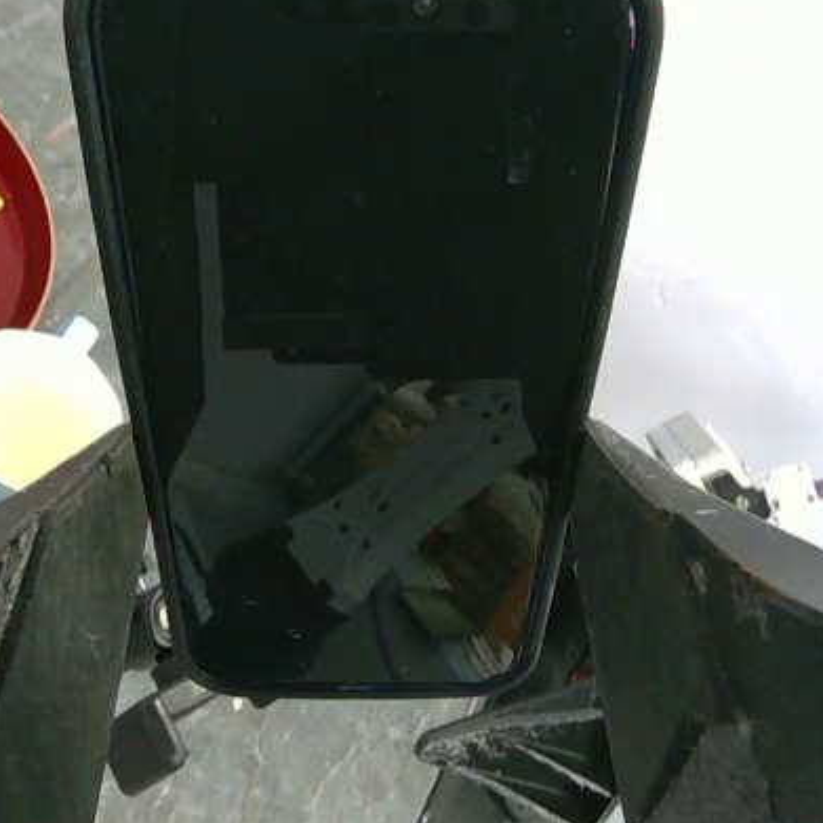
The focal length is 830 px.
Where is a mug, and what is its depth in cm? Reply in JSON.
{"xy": [26, 398], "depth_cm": 37.5}
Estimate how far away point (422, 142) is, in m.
0.111
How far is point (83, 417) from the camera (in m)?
0.391
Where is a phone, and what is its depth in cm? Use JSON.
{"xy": [363, 121], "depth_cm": 11.0}
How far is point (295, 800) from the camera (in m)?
0.492
